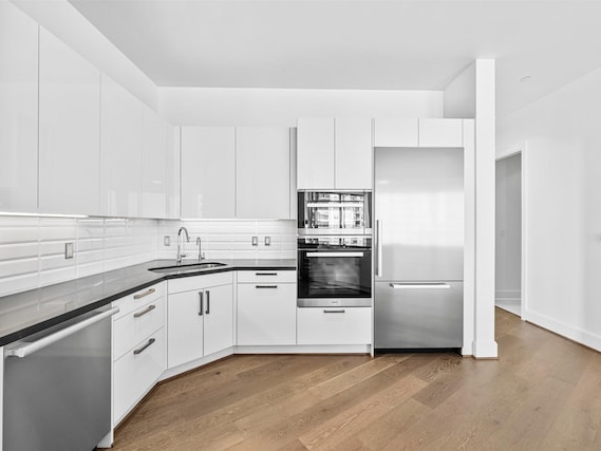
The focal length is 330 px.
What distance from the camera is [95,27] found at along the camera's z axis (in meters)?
2.55

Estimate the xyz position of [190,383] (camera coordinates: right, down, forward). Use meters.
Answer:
(-0.84, 1.22, 2.55)

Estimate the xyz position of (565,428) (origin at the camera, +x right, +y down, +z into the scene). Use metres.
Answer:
(1.60, 1.22, 1.93)

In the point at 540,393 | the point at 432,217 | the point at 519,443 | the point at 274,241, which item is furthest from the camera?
the point at 274,241

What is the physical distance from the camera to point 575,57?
2.88 m

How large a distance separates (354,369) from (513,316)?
2.82 metres

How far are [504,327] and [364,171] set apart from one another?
8.52ft

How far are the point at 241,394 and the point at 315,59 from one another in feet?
9.35

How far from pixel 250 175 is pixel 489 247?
2337mm

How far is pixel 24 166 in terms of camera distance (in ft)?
4.89

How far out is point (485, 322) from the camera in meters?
2.93

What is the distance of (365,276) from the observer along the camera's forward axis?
9.85 ft

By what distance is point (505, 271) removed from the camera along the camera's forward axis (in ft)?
17.0

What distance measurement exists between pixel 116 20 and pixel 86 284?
1906 millimetres

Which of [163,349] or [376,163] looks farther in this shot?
[376,163]

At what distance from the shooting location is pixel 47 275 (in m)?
2.05

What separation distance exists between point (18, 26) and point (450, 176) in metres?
3.01

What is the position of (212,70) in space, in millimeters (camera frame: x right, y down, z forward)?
(-849, -1511, 3226)

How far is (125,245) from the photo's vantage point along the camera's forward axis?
2.95 m

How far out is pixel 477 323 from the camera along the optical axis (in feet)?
9.63

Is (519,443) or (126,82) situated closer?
(519,443)

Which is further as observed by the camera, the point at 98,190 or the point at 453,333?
the point at 453,333

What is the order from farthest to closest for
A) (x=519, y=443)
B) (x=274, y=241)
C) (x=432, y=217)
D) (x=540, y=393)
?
(x=274, y=241)
(x=432, y=217)
(x=540, y=393)
(x=519, y=443)
